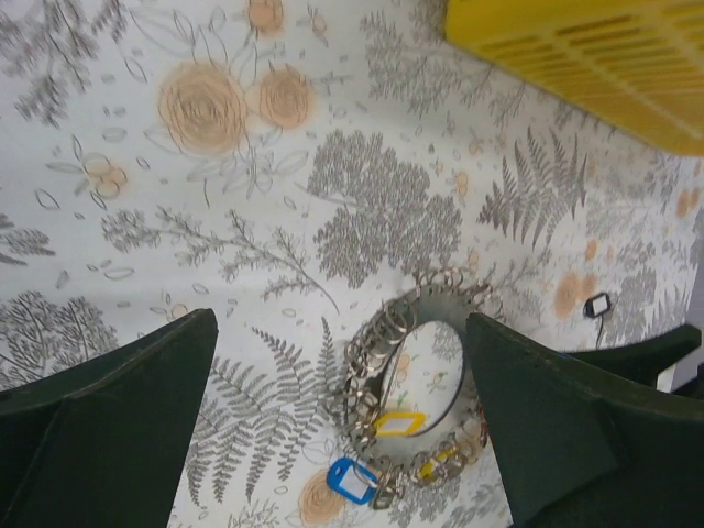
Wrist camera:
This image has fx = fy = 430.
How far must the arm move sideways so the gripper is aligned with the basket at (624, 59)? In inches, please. Right 6.0 inches
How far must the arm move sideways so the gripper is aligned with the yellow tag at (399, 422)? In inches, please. Right 1.6 inches
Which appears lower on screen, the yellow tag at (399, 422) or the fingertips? The yellow tag at (399, 422)
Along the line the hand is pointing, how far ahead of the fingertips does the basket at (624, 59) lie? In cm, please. 15.5 centimeters
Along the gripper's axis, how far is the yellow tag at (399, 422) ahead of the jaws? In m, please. 0.028 meters
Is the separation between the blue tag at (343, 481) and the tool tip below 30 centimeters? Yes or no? Yes
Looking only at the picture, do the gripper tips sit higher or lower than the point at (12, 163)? Lower
